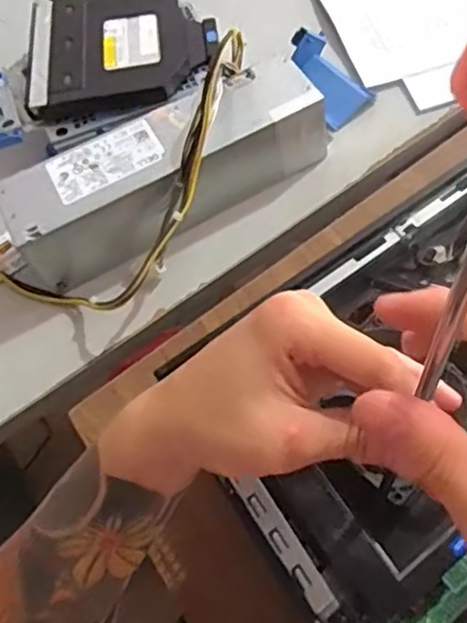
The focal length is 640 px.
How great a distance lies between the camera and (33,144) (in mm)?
514

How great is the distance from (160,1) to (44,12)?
0.344 ft

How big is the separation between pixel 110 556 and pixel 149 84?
347 mm

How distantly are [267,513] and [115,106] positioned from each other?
337 millimetres

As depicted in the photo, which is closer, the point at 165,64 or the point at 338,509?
the point at 338,509

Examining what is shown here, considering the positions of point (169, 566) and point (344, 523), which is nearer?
point (344, 523)

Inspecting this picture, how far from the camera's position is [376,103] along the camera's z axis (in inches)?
21.03

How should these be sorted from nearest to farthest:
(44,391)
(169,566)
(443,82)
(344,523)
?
(344,523) < (169,566) < (44,391) < (443,82)

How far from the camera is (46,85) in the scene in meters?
0.518

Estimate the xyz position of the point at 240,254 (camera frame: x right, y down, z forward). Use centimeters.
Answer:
(0.6, -4.6, 49.6)

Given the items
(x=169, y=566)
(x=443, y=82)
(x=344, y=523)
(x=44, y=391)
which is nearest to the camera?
(x=344, y=523)

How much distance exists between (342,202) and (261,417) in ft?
0.943

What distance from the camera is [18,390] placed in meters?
0.480

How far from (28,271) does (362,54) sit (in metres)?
0.343

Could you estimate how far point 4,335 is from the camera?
0.503 m

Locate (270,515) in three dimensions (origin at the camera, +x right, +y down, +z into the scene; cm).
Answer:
(2.0, 9.9, 33.7)

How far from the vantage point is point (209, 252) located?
19.55 inches

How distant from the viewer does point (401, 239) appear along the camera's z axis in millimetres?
392

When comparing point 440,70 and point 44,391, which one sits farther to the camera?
point 440,70

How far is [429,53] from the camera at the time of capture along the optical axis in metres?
0.548

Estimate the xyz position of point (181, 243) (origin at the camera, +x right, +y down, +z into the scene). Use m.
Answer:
(-0.039, -0.054, 0.498)

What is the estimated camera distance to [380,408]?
18.8 centimetres

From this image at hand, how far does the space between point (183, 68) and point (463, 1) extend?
0.950 feet
